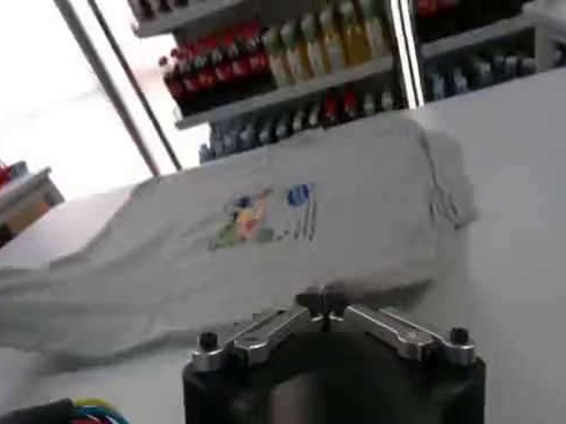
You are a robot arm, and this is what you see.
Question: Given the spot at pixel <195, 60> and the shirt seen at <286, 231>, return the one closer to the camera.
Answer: shirt seen at <286, 231>

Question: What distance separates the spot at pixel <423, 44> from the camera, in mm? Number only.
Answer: 1221

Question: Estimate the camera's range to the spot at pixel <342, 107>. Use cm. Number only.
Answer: 147.0

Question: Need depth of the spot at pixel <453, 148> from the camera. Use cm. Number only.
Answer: 49.6

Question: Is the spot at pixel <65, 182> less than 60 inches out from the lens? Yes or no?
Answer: no

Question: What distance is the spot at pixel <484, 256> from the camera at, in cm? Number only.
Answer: 32.6

